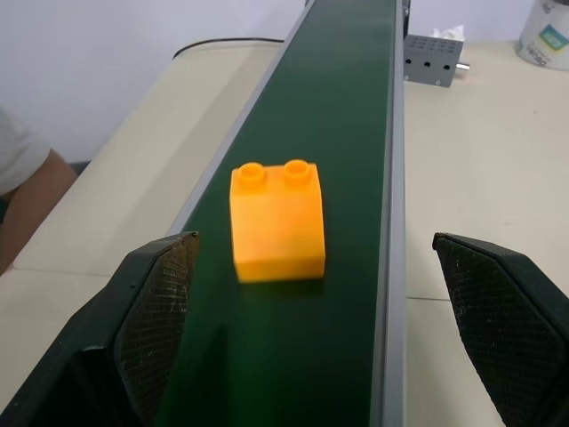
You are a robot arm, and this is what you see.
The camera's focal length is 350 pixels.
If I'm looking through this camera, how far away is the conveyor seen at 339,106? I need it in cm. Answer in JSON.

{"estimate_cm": 19.8}

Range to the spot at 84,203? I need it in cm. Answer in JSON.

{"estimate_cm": 27.8}

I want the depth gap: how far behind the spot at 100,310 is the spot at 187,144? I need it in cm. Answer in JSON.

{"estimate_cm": 26.4}

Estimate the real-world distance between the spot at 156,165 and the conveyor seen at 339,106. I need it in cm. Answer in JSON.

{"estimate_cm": 17.9}

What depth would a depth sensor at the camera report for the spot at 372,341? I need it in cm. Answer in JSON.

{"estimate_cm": 10.1}

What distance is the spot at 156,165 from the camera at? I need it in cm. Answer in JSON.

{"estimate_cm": 30.6}

